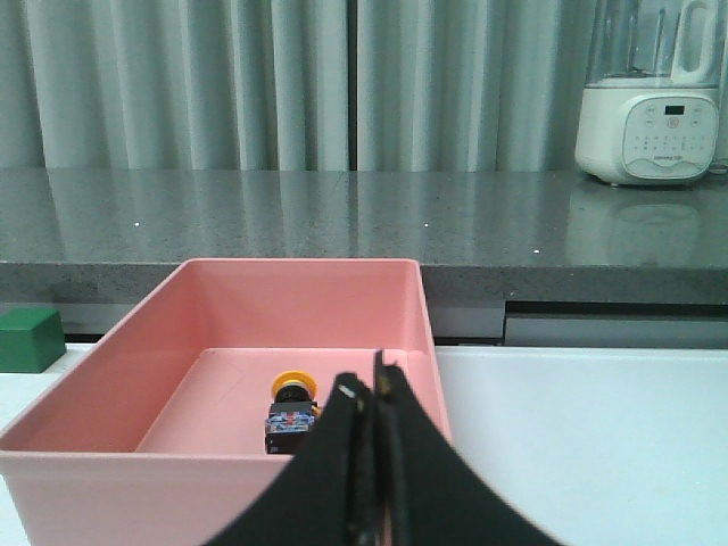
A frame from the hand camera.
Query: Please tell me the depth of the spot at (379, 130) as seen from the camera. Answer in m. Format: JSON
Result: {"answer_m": 1.173}
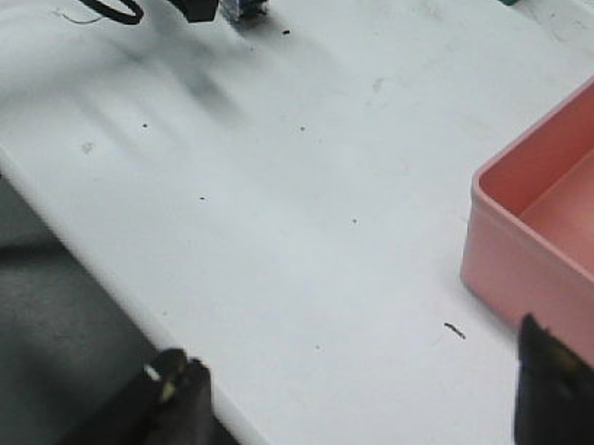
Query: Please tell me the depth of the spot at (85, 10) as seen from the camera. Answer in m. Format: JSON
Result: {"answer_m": 0.608}
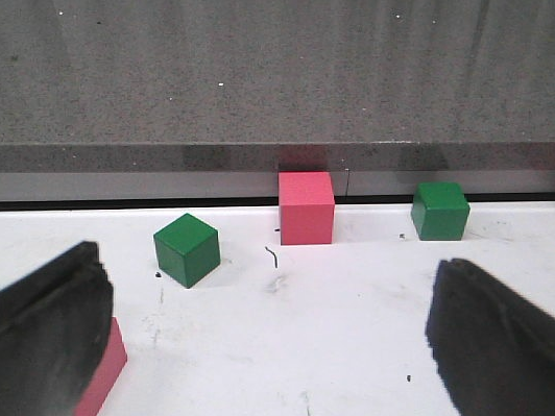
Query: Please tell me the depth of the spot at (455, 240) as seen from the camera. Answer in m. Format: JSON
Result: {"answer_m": 0.595}
